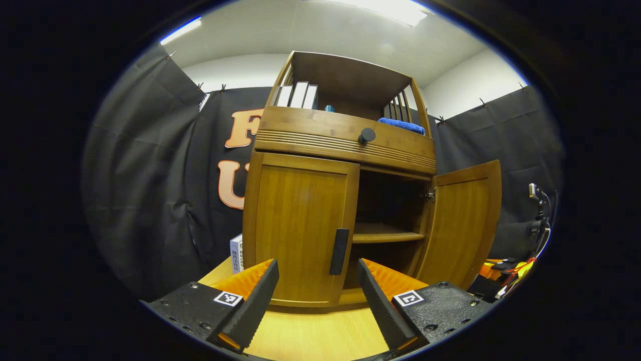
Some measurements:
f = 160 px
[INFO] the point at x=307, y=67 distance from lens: 54.1 cm
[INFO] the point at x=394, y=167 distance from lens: 39.8 cm
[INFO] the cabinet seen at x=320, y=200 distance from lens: 37.0 cm
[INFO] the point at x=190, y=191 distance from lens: 77.3 cm
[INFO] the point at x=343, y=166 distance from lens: 37.9 cm
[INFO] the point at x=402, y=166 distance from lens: 39.4 cm
